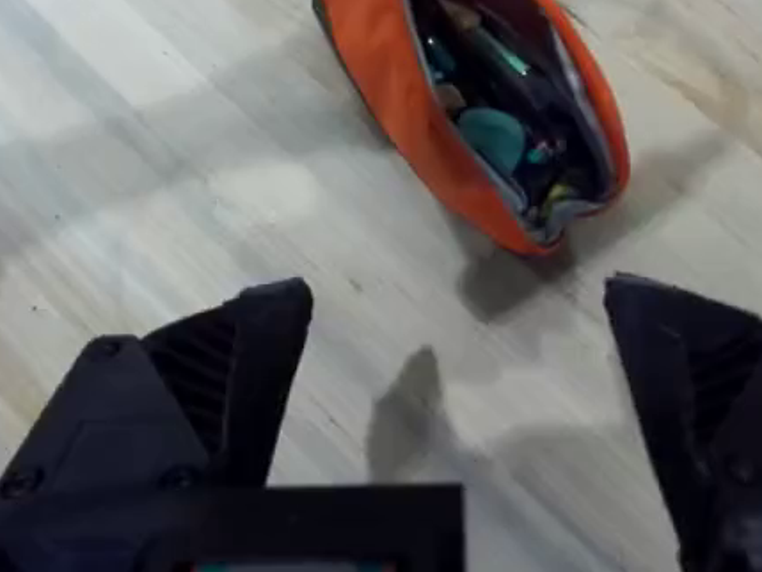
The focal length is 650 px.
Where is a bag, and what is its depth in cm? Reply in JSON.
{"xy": [464, 54], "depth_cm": 36.2}
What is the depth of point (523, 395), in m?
0.356
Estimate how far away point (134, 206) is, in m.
0.400
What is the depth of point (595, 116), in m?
0.298
